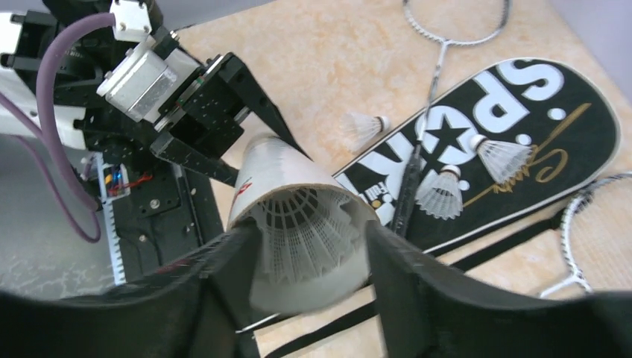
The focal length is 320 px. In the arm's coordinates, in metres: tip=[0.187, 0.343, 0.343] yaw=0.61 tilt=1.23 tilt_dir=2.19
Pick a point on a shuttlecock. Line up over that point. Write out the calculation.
Shuttlecock: pixel (302, 227)
Where the gripper would land: (309, 239)
Offset right in the image ≈ -0.004 m
Offset up in the image ≈ 0.008 m
Image right, in the arm's axes = (cos(yaw), sin(yaw)) = (cos(0.61), sin(0.61)) = (0.820, 0.573)
Image up, in the arm's axes = (-sin(yaw), cos(yaw)) = (-0.573, 0.820)
Move = offset right × image right + offset up × image up = -0.004 × (0.820, 0.573) + 0.008 × (-0.573, 0.820) = (-0.008, 0.004) m
Target = tip + move = (0.187, 0.343) + (-0.008, 0.004) = (0.179, 0.347) m
Length of the move = √((-0.008)² + 0.004²) = 0.009 m
Lined up to begin with (within 0.02 m)? 0.009 < 0.02, so yes
